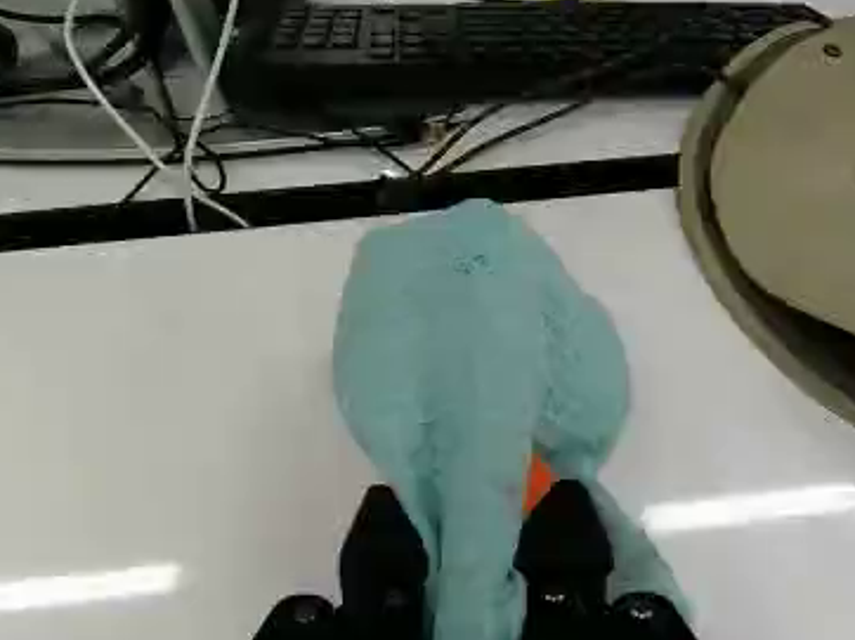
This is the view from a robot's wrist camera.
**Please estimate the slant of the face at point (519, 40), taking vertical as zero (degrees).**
88°

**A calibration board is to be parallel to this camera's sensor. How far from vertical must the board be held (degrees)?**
48°

